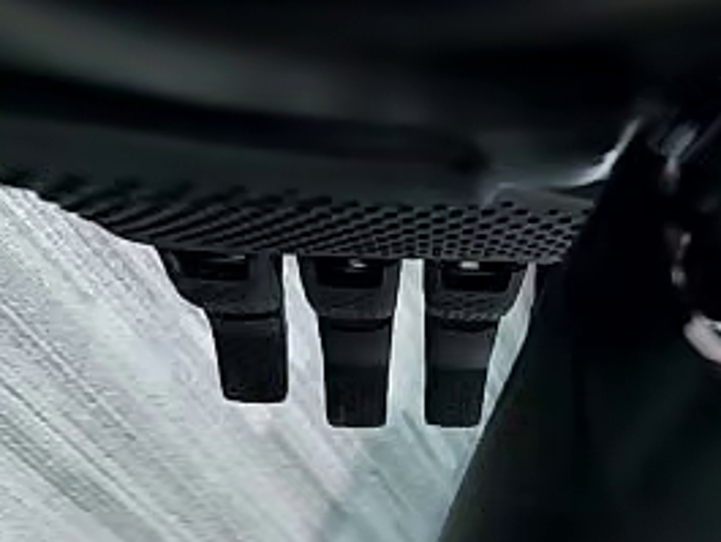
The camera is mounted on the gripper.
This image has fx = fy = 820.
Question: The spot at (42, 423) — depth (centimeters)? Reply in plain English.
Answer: The spot at (42, 423) appears at a camera distance of 81.3cm.

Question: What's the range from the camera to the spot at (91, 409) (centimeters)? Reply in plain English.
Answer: The spot at (91, 409) sits 85.4cm from the camera.

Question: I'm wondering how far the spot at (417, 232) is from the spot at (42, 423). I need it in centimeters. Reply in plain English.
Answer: The actual distance between the spot at (42, 423) and the spot at (417, 232) is close to 80.0cm.

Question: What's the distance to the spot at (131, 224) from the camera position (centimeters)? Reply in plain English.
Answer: Along the camera's viewing axis, the spot at (131, 224) is 9.0cm out.

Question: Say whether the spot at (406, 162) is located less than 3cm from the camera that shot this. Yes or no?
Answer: No

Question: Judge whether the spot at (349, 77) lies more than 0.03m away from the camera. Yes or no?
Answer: Yes

